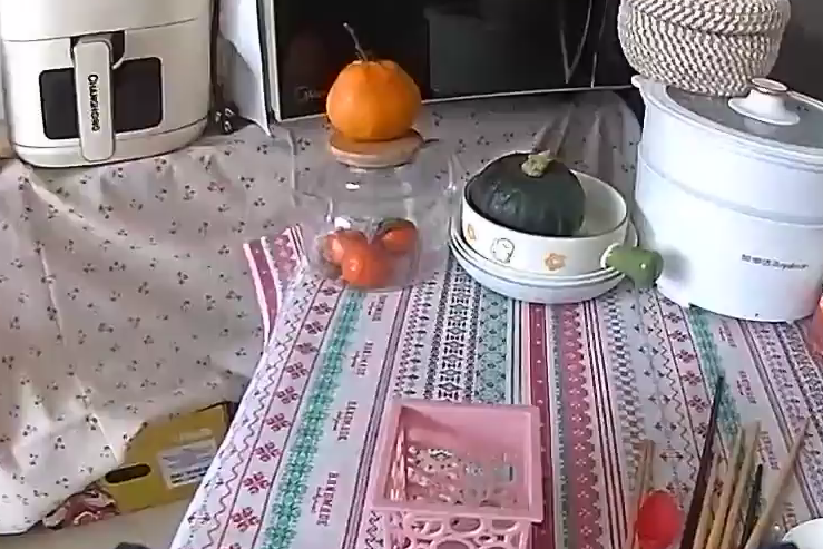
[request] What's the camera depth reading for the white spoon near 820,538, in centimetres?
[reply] 38.1 centimetres
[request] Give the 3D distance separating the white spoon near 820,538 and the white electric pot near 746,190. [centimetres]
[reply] 27.5 centimetres
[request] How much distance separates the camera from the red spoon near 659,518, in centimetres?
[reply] 40.2 centimetres
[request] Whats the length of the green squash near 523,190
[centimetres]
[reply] 10.1 centimetres
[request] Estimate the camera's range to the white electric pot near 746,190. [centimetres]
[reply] 50.1 centimetres
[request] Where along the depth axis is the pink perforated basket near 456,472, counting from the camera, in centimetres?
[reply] 36.6 centimetres
